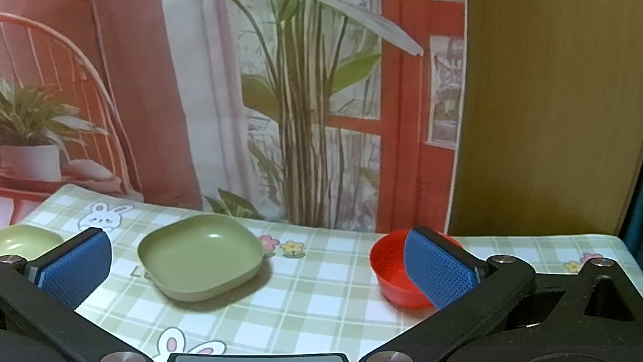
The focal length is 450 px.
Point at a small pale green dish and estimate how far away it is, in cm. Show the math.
Position in the image: (199, 257)
Edge pixels: (150, 277), (253, 235)
Apparent span = sqrt((253 - 150)^2 + (277 - 235)^2) = 111 px
Real span ≈ 14.6 cm
Distance from the camera = focal length * real span / apparent span = 450 * 14.6 / 111 = 59.2 cm
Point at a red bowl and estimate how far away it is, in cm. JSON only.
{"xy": [387, 260], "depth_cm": 51.7}
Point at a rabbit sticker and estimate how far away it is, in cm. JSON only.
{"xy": [172, 339], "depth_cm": 45.2}
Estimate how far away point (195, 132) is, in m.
0.68
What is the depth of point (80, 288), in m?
0.10
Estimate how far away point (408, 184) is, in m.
0.62
